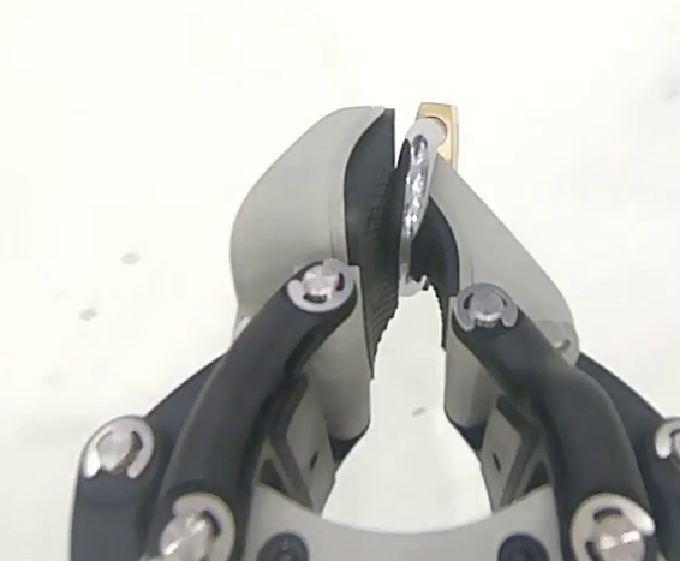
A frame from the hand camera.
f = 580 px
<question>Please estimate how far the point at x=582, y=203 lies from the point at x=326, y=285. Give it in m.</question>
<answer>0.141 meters.</answer>
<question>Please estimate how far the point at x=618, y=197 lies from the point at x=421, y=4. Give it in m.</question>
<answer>0.102 meters.</answer>
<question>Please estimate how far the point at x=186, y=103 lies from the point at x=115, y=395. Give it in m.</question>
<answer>0.104 meters.</answer>
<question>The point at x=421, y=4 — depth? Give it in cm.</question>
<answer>19.5 centimeters.</answer>
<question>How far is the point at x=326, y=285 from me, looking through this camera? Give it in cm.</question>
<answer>9.3 centimeters.</answer>
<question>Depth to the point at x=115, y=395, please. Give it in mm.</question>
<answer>216 millimeters.</answer>
